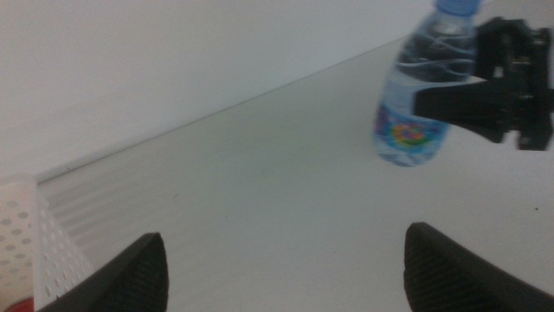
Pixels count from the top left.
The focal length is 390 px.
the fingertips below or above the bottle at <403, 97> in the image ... below
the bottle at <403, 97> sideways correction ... 0.10 meters right
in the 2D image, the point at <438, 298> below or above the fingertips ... below
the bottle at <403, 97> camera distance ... 0.33 meters
